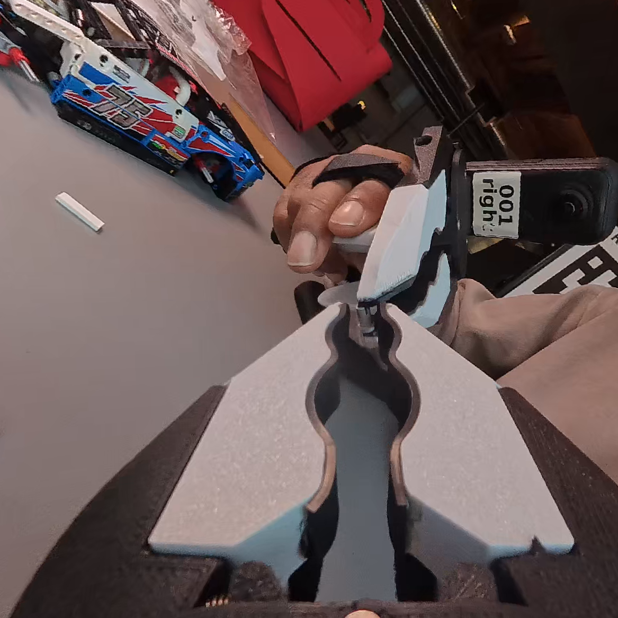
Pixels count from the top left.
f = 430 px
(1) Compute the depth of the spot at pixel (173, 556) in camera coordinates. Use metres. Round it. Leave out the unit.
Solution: 0.06
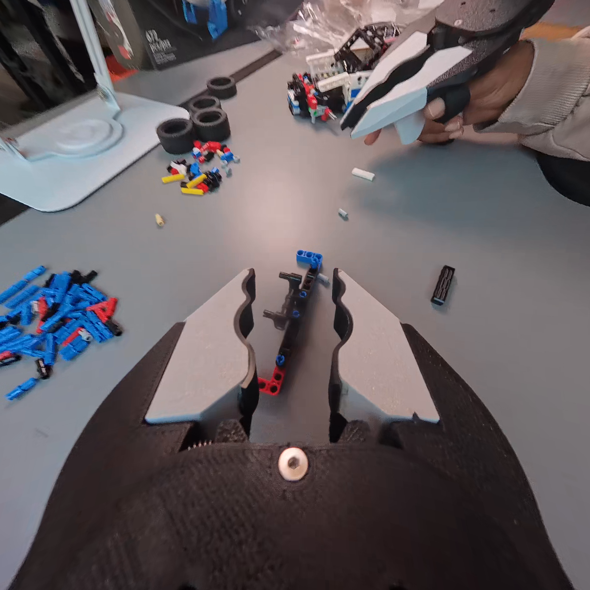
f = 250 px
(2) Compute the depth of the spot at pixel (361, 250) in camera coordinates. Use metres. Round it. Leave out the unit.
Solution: 0.23
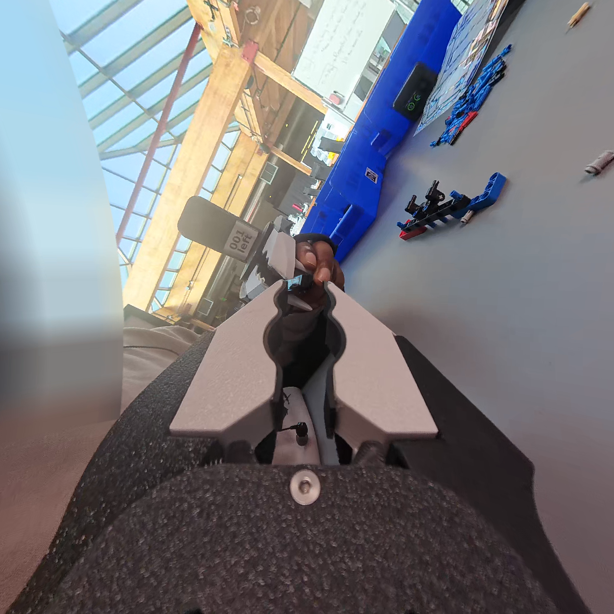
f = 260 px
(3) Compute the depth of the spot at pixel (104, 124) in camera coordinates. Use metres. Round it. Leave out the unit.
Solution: 4.94
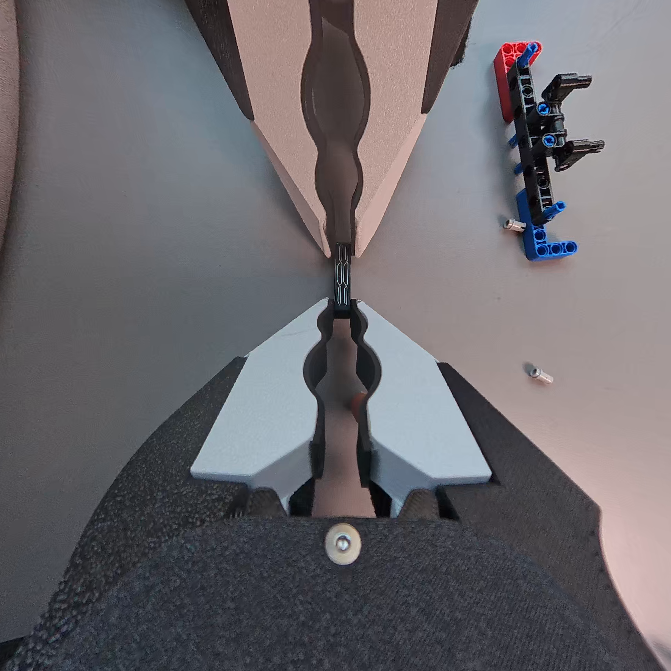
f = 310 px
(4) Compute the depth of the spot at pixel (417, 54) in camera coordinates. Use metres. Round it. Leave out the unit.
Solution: 0.09
